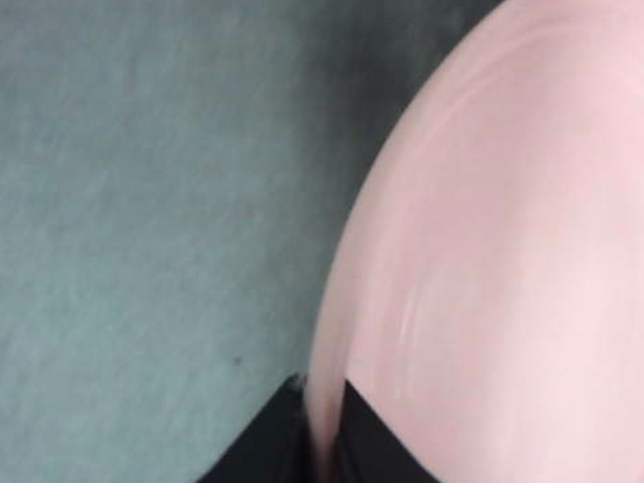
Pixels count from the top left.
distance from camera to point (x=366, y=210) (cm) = 14.5
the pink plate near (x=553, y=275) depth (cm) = 17.4
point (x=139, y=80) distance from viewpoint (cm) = 34.5
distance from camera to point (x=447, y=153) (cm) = 15.9
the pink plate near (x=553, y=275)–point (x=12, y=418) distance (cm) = 31.1
